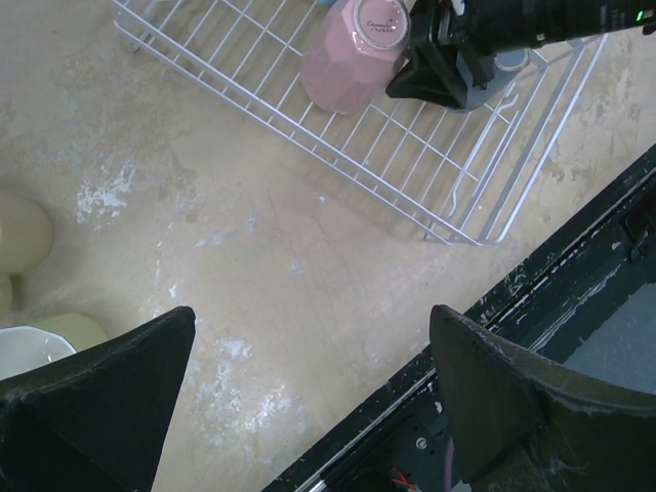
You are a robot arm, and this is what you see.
Which direction, right or left, gets the pink cup over to the dish rack located at [456, 171]? Return JSON.
=> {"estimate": "right"}
Direction in the image for moving the pink cup to the dish rack located at [456, 171]? Answer up or down. Return JSON.
=> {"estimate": "down"}
The pink cup stays put while the dish rack located at [456, 171] is moved to it. Is that move closer to the camera or farther from the camera? Return JSON.
=> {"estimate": "closer"}
